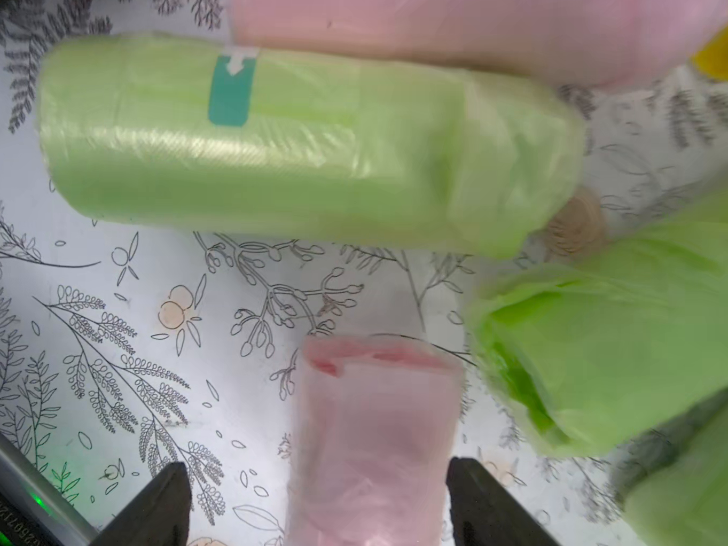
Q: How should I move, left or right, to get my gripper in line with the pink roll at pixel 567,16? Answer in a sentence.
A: To grasp the pink roll at pixel 567,16, the jaws have to slide right.
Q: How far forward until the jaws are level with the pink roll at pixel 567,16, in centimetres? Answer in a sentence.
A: Only counting the approach direction, the pink roll at pixel 567,16 is forward of the fingertip plane by 5.4 centimetres.
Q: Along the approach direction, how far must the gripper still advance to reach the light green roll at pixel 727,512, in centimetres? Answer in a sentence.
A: Moving straight along its axis, the tool tip reaches the level of the light green roll at pixel 727,512 after 1.1 centimetres.
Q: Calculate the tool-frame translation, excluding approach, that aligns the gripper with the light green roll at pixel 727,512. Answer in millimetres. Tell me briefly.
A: You'd move 138 millimetres to the right and 34 millimetres down.
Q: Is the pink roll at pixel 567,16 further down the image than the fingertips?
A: No.
